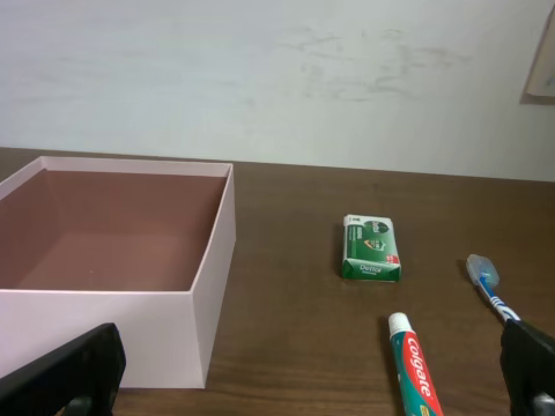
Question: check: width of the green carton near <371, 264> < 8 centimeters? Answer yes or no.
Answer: Yes

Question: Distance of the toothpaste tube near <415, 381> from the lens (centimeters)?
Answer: Approx. 25.8 centimeters

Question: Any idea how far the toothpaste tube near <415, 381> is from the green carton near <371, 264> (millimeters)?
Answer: Approx. 126 millimeters

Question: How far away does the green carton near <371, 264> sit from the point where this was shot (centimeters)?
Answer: Approx. 36.5 centimeters

